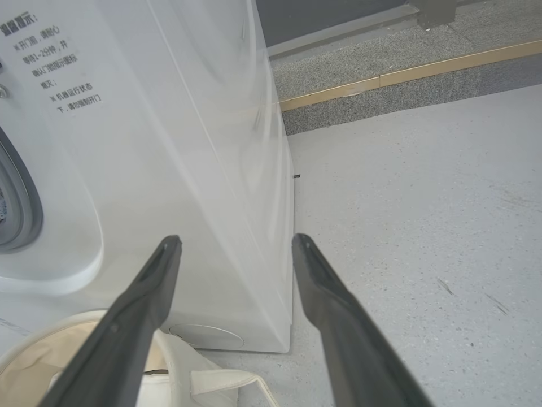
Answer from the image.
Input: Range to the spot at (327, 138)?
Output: Roughly 838 millimeters from the viewpoint.
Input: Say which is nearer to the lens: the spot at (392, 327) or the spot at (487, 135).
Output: The spot at (392, 327) is nearer.
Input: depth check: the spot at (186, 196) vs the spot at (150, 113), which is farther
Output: The spot at (186, 196) is the farther one.
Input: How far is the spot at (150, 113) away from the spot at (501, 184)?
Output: Approximately 702 millimeters.
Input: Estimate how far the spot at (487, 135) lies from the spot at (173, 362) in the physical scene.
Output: Looks like 817 millimeters.
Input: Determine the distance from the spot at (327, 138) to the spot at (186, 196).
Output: Around 710 millimeters, point to point.
